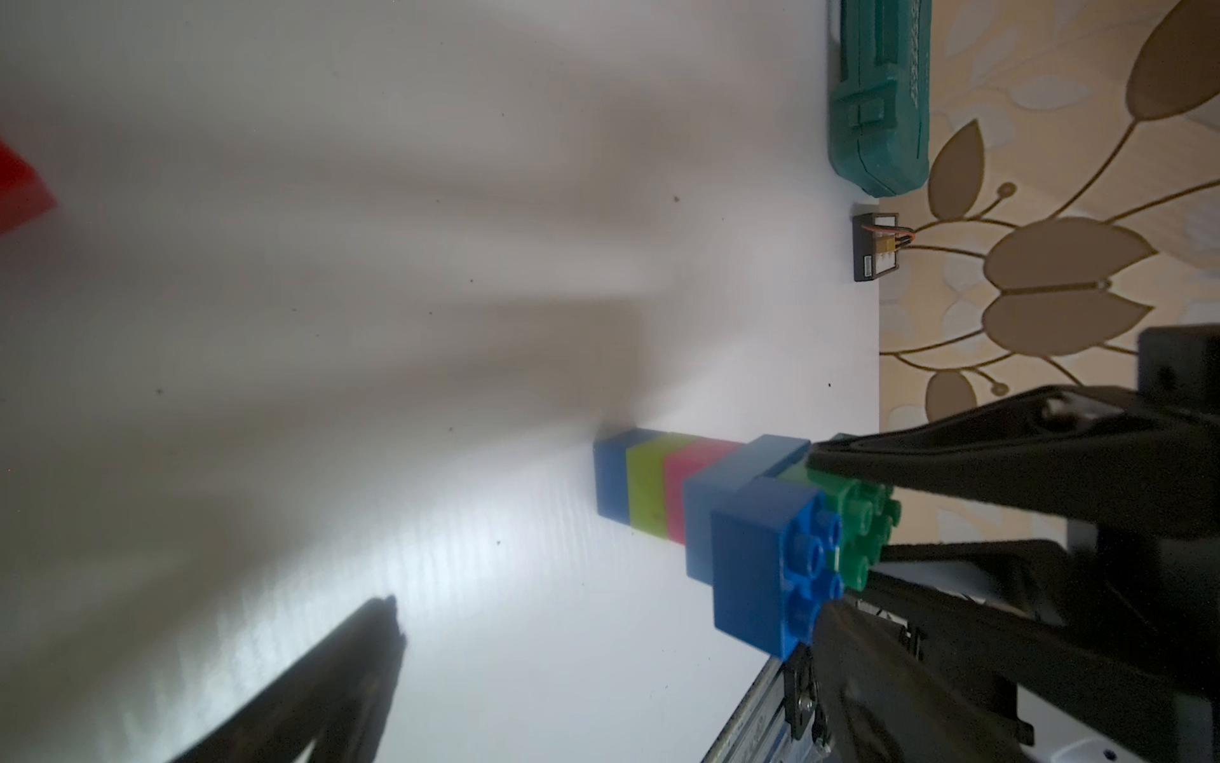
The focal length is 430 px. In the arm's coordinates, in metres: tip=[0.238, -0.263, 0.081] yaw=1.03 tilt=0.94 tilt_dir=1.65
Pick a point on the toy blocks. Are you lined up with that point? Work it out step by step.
Toy blocks: pixel (668, 489)
Where the gripper would land, going straight down: (455, 547)
Gap right in the image ≈ 0.063 m
Gap up in the image ≈ 0.013 m
Image right, in the arm's axes = (cos(yaw), sin(yaw)) = (cos(1.03), sin(1.03)) = (0.515, 0.857)
Image up, in the arm's axes = (-sin(yaw), cos(yaw)) = (-0.857, 0.515)
Move = gap right × image right + gap up × image up = 0.063 × (0.515, 0.857) + 0.013 × (-0.857, 0.515) = (0.021, 0.061) m
Goal = tip + move = (0.238, -0.263) + (0.021, 0.061) = (0.259, -0.202) m
Length of the move = √(0.021² + 0.061²) = 0.065 m
Lined up (within 0.02 m)? 0.065 ≥ 0.02, so no
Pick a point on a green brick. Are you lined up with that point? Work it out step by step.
Green brick: pixel (857, 522)
Where the gripper would land, going straight down: (455, 547)
Gap right in the image ≈ 0.073 m
Gap up in the image ≈ 0.011 m
Image right, in the arm's axes = (cos(yaw), sin(yaw)) = (cos(1.03), sin(1.03)) = (0.515, 0.857)
Image up, in the arm's axes = (-sin(yaw), cos(yaw)) = (-0.857, 0.515)
Move = gap right × image right + gap up × image up = 0.073 × (0.515, 0.857) + 0.011 × (-0.857, 0.515) = (0.028, 0.068) m
Goal = tip + move = (0.238, -0.263) + (0.028, 0.068) = (0.266, -0.195) m
Length of the move = √(0.028² + 0.068²) = 0.074 m
Lined up (within 0.02 m)? 0.074 ≥ 0.02, so no
